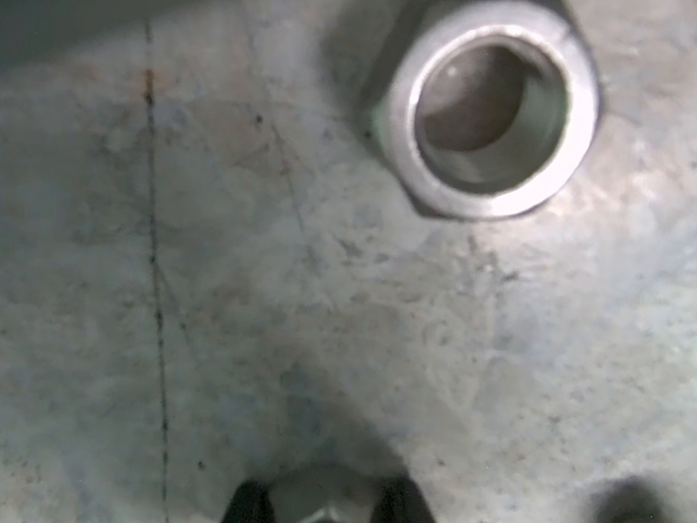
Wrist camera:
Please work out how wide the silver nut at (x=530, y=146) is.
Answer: 24 millimetres
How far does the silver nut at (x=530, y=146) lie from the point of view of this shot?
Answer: 62 millimetres
